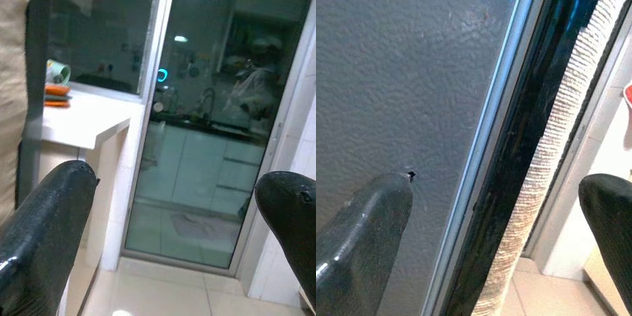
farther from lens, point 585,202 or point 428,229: Point 428,229.
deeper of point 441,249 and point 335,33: Point 441,249.
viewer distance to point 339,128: 9.9 cm.
